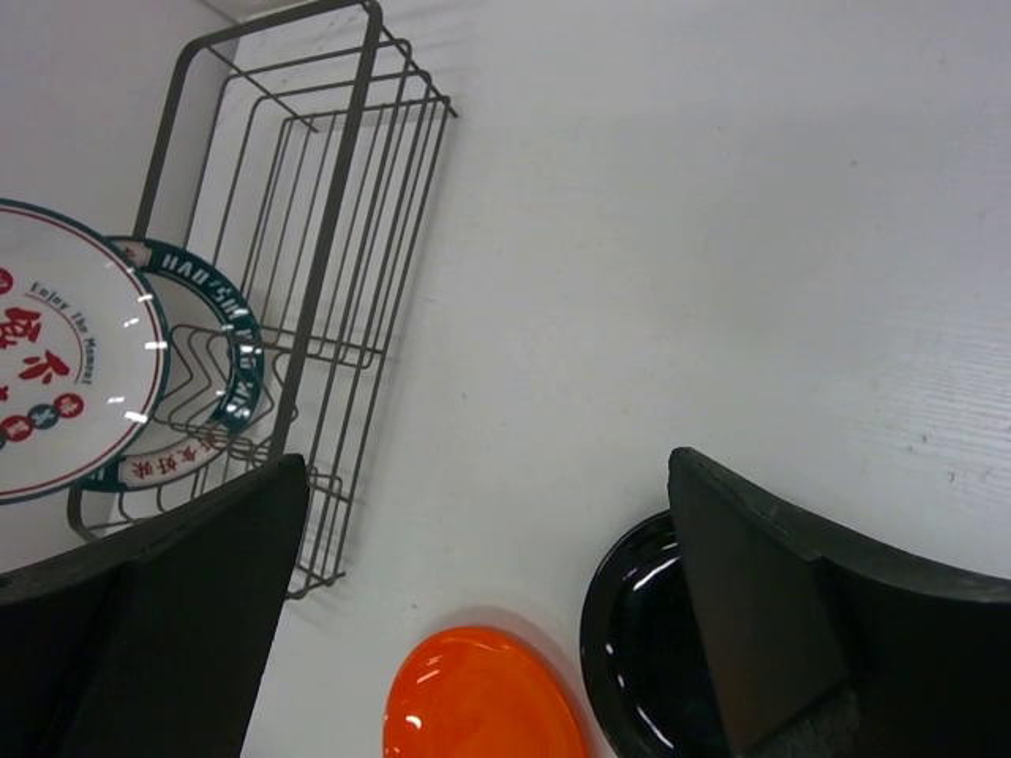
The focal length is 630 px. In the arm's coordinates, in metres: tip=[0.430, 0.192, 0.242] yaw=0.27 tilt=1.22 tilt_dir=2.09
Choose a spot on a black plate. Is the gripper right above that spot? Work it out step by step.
Black plate: at (648, 682)
Going straight down, the gripper lands at: (731, 511)
Error right in the image ≈ -0.049 m
Error up in the image ≈ -0.085 m
Image right, in the arm's axes = (cos(yaw), sin(yaw)) = (cos(0.27), sin(0.27)) = (0.964, 0.267)
Image up, in the arm's axes = (-sin(yaw), cos(yaw)) = (-0.267, 0.964)
Move = error right × image right + error up × image up = -0.049 × (0.964, 0.267) + (-0.085) × (-0.267, 0.964) = (-0.025, -0.095) m
Target = tip + move = (0.430, 0.192) + (-0.025, -0.095) = (0.405, 0.097) m
Distance to move = √((-0.025)² + (-0.095)²) = 0.098 m
Lined up (within 0.02 m)? 0.098 ≥ 0.02, so no
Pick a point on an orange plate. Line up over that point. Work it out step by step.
Orange plate: at (471, 695)
Going straight down, the gripper lands at: (731, 511)
Error right in the image ≈ -0.164 m
Error up in the image ≈ -0.103 m
Image right, in the arm's axes = (cos(yaw), sin(yaw)) = (cos(0.27), sin(0.27)) = (0.964, 0.267)
Image up, in the arm's axes = (-sin(yaw), cos(yaw)) = (-0.267, 0.964)
Move = error right × image right + error up × image up = -0.164 × (0.964, 0.267) + (-0.103) × (-0.267, 0.964) = (-0.131, -0.143) m
Target = tip + move = (0.430, 0.192) + (-0.131, -0.143) = (0.299, 0.049) m
Distance to move = √((-0.131)² + (-0.143)²) = 0.194 m
Lined up already (within 0.02 m)? 0.194 ≥ 0.02, so no
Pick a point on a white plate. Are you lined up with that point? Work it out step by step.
White plate: at (82, 324)
Going straight down, the gripper lands at: (731, 511)
Error right in the image ≈ -0.385 m
Error up in the image ≈ 0.137 m
Image right, in the arm's axes = (cos(yaw), sin(yaw)) = (cos(0.27), sin(0.27)) = (0.964, 0.267)
Image up, in the arm's axes = (-sin(yaw), cos(yaw)) = (-0.267, 0.964)
Move = error right × image right + error up × image up = -0.385 × (0.964, 0.267) + 0.137 × (-0.267, 0.964) = (-0.408, 0.029) m
Target = tip + move = (0.430, 0.192) + (-0.408, 0.029) = (0.022, 0.221) m
Distance to move = √((-0.408)² + 0.029²) = 0.409 m
Lined up (within 0.02 m)? 0.409 ≥ 0.02, so no
